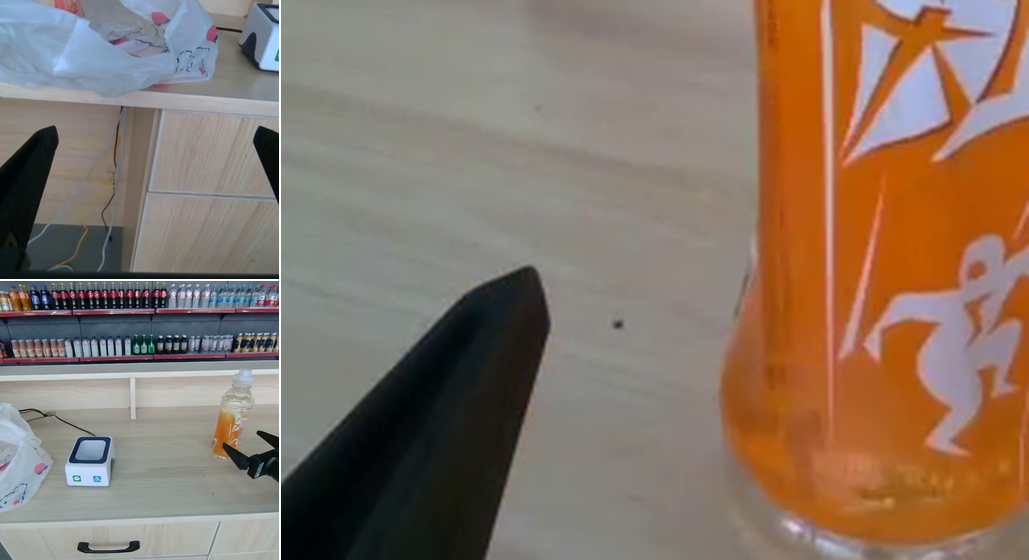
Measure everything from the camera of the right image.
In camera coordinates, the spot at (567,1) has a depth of 42.2 cm.
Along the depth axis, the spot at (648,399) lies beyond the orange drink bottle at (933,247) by 9.7 cm.
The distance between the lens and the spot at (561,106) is 34.4 cm.
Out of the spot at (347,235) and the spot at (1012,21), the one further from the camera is the spot at (347,235).
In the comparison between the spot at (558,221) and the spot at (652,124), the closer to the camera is the spot at (558,221).
